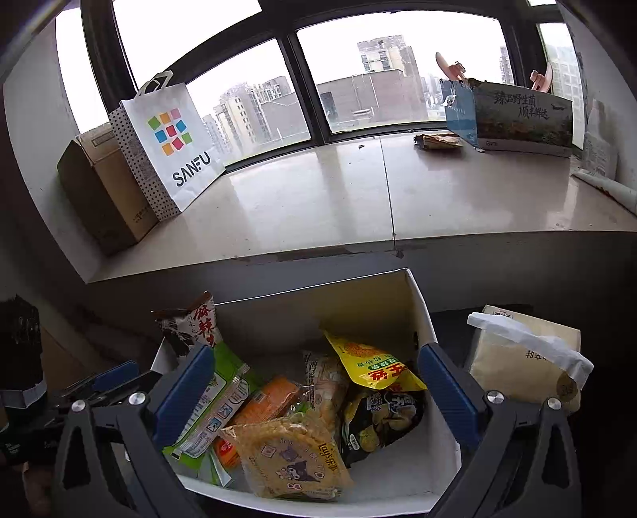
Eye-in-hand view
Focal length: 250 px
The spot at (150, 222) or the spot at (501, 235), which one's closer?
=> the spot at (501, 235)
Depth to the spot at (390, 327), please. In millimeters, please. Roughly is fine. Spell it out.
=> two hundred sixty-seven millimetres
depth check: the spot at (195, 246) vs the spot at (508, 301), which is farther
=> the spot at (195, 246)
